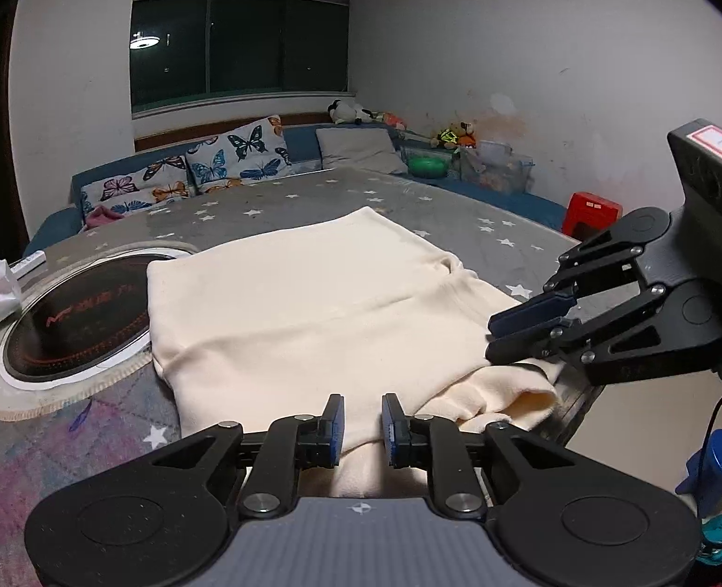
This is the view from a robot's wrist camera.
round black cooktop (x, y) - (77, 327)
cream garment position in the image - (315, 308)
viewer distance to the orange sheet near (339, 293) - No orange sheet in view.
